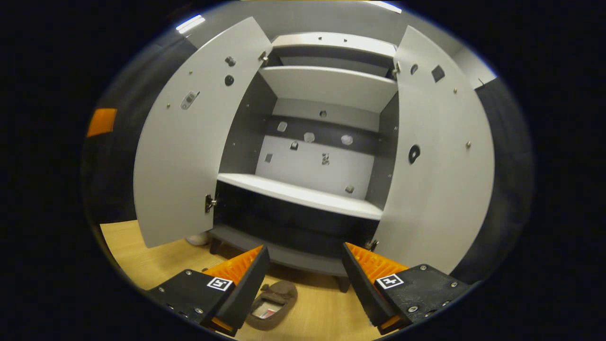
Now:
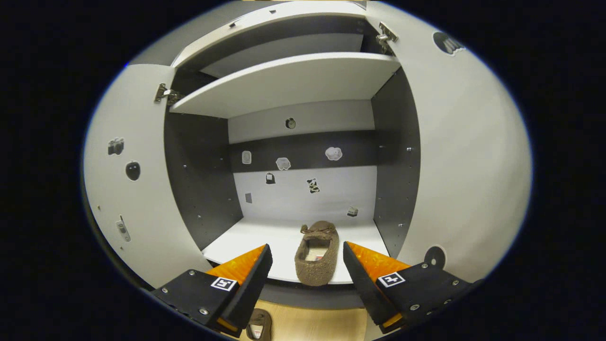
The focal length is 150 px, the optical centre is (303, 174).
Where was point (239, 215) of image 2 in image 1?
[253, 171]
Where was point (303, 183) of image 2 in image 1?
[318, 155]
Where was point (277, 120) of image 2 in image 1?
[314, 109]
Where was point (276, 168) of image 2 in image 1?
[302, 139]
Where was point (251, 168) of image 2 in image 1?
[282, 135]
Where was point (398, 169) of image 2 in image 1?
[390, 143]
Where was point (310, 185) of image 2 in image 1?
[323, 158]
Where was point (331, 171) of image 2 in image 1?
[342, 151]
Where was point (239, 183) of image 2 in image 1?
[266, 144]
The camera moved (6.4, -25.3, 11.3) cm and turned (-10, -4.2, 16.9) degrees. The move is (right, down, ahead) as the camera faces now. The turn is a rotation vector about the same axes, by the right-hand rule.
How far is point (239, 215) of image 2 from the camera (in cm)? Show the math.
Match in image 1: (253, 171)
Lens distortion: too large to triangulate
Depth ≈ 53.9 cm
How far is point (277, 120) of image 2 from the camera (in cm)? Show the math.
Match in image 1: (314, 109)
Lens distortion: too large to triangulate
Depth ≈ 44.6 cm
